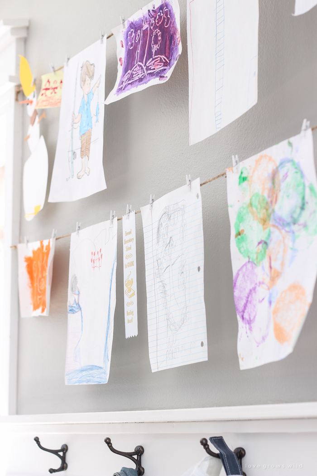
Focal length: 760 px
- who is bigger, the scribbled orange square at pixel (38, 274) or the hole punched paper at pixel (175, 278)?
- In real life, the hole punched paper.
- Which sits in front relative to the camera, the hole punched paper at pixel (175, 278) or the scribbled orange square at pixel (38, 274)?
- That would be the hole punched paper.
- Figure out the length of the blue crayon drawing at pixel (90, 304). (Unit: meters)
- Maybe 0.29 m.
